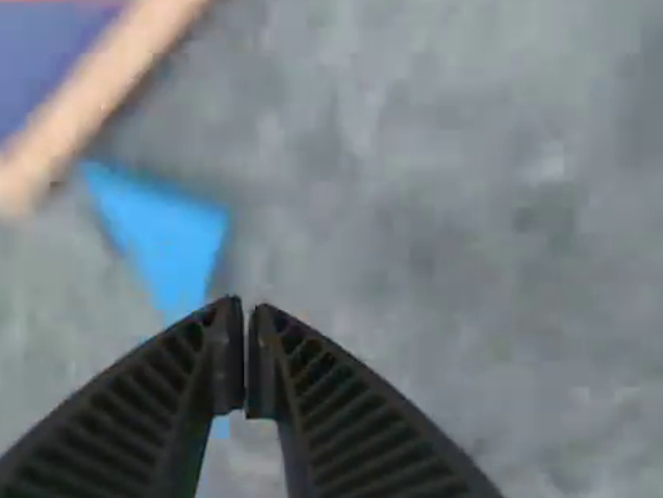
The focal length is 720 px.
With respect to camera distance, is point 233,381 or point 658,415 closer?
point 233,381

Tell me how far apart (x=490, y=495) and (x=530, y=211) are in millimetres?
104

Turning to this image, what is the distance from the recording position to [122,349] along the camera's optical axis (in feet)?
0.594

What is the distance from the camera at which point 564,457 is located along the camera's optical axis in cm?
21.1

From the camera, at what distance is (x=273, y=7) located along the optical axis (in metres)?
0.154

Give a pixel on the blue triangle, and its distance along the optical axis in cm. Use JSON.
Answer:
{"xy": [161, 232], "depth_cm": 16.0}

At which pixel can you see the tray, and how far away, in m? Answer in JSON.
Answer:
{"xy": [170, 0], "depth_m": 0.144}

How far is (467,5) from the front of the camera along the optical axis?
0.160 m

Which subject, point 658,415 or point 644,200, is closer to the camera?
point 644,200

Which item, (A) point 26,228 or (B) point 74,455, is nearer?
(B) point 74,455

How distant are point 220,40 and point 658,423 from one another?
0.522ft

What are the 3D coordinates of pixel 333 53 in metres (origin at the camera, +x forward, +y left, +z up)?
(0.160, 0.000, 0.044)

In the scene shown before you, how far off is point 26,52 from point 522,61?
0.356 ft

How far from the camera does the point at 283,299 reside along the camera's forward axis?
0.596 feet

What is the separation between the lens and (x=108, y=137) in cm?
16.0

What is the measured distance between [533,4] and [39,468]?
13.6 cm

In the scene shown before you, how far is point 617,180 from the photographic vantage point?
181mm

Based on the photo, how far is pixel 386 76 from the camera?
0.163m

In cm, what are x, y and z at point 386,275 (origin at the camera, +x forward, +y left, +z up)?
(18.2, -1.4, -0.7)
